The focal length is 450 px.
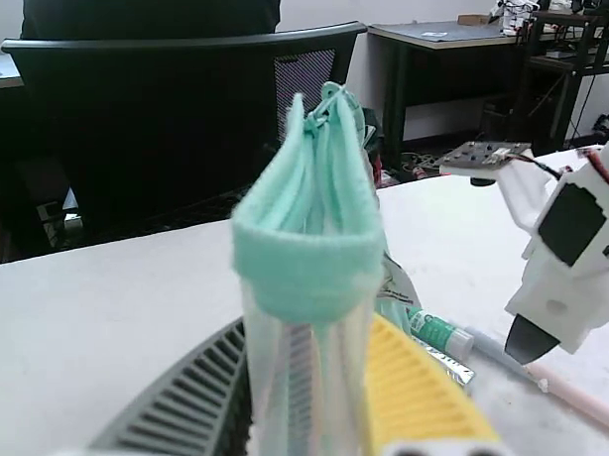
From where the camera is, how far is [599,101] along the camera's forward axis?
2386 mm

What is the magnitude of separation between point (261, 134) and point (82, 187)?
278 millimetres

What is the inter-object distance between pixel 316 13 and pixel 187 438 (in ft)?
7.16

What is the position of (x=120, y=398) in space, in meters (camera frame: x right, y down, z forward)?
(-0.133, 0.122, 0.322)

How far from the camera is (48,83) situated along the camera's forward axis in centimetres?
54.2

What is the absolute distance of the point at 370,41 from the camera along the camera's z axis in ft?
7.13

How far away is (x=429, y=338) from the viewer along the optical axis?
34.8 centimetres

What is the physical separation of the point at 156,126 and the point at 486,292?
475 millimetres

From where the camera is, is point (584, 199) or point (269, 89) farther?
point (269, 89)

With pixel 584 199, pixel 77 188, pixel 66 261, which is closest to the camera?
pixel 584 199

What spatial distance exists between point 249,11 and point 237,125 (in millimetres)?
167

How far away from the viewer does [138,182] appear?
67.7cm

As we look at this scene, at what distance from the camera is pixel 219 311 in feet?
1.29

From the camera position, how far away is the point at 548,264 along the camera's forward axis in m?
0.22

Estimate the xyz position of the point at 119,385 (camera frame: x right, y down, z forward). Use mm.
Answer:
(-138, 117, 333)

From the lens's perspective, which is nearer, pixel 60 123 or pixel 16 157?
pixel 60 123

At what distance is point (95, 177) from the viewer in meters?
0.66
